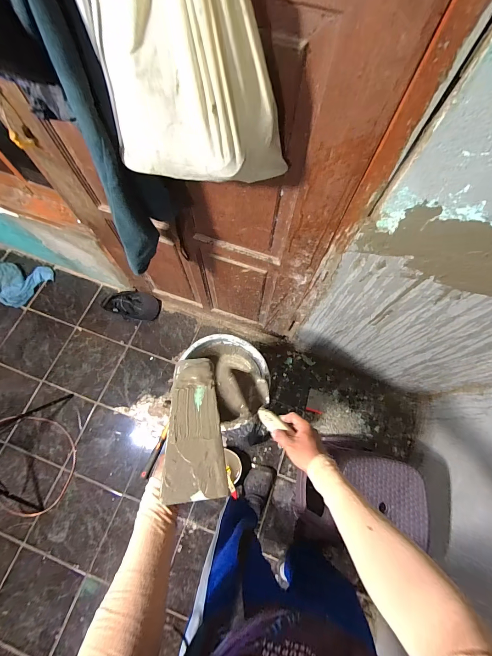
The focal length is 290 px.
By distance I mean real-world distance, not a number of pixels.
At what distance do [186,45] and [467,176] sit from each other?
17.56 inches

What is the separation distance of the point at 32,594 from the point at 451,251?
6.154ft

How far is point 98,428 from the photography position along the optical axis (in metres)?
1.38

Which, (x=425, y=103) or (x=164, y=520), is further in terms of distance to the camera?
(x=164, y=520)

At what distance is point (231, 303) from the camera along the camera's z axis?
4.379 ft

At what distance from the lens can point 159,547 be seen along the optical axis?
43.9cm

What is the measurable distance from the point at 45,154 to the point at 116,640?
1.01m

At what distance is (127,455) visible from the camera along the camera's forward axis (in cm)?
135.8

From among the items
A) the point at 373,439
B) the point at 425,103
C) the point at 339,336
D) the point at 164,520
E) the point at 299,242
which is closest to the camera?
the point at 425,103

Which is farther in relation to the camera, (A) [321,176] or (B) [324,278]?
(B) [324,278]

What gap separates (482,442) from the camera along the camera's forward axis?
95.6cm

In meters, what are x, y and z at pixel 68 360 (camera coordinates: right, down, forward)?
(-0.946, 0.172, 1.518)

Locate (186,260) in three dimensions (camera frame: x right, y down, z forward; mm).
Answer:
(-221, -252, 1063)

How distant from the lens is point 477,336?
81.2cm

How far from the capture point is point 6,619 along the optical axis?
112.4cm

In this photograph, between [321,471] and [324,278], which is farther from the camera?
[324,278]

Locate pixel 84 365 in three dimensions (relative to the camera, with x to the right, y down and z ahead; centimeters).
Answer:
(-84.6, 19.6, 149.6)

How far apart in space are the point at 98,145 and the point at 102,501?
1.40 m

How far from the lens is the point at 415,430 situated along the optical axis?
1.39 metres

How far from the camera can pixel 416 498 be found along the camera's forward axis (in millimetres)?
874

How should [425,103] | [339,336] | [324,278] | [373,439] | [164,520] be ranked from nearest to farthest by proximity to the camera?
[425,103]
[164,520]
[324,278]
[339,336]
[373,439]

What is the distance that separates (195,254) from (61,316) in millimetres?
1074

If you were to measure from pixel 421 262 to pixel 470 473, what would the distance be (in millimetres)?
782
